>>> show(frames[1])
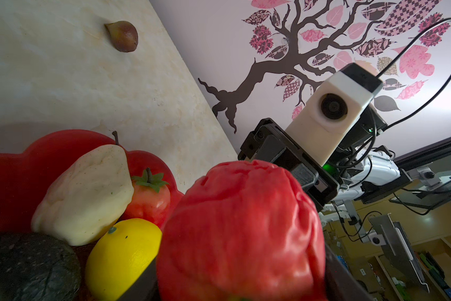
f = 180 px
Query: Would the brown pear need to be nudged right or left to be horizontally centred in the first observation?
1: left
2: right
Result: 2
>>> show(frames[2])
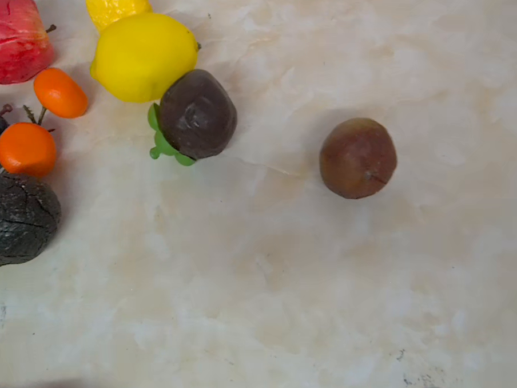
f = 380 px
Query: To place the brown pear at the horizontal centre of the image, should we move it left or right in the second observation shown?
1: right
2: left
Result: 2
